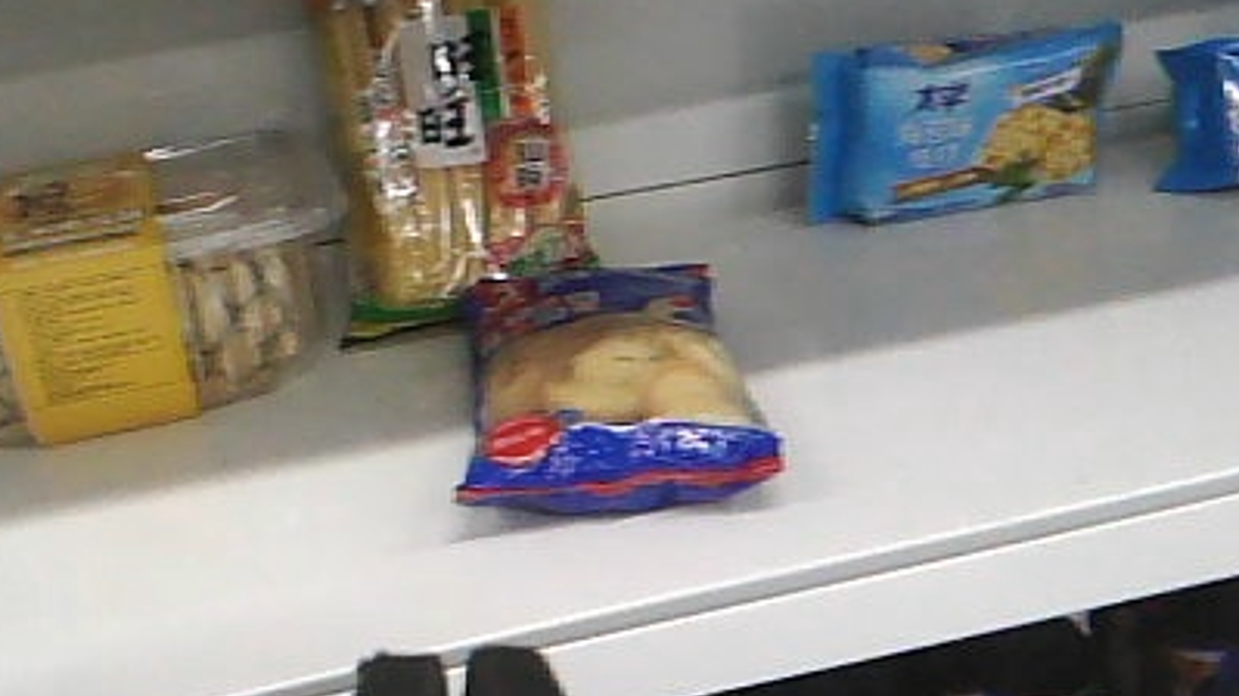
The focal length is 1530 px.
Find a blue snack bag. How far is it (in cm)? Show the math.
Pixel: (957, 122)
Edge pixels: (813, 141), (1100, 111)
Size in the image = √((1100 - 813)² + (141 - 111)²) = 289 px
Real size ≈ 14.4 cm
Depth = focal length · real size / size in the image = 1530 · 14.4 / 289 = 76.2 cm
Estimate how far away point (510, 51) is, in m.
0.731
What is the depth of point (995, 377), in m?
0.628
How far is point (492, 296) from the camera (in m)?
0.705
